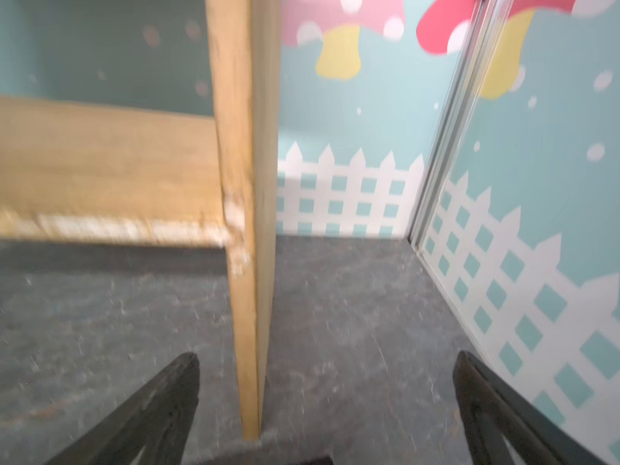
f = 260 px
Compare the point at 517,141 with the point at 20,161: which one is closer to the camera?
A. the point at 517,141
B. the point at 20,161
B. the point at 20,161
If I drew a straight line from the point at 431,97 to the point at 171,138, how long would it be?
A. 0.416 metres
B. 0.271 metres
A. 0.416 metres
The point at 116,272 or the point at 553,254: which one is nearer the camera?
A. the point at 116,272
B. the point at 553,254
B. the point at 553,254
